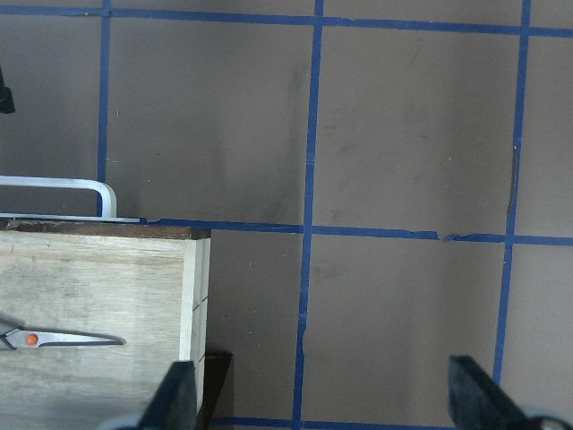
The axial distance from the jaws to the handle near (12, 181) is 7 inches.
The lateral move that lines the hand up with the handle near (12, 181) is 9 inches left.
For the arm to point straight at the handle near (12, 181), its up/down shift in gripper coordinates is 3 inches up.
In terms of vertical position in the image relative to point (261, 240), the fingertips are further down.
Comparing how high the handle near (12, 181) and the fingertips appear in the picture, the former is higher.
